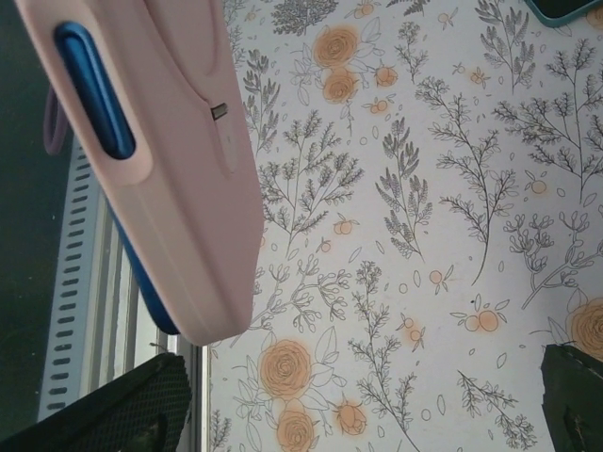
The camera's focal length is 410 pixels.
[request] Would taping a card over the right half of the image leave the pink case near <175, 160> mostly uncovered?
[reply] yes
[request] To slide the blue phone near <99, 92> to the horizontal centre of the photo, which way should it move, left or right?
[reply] right
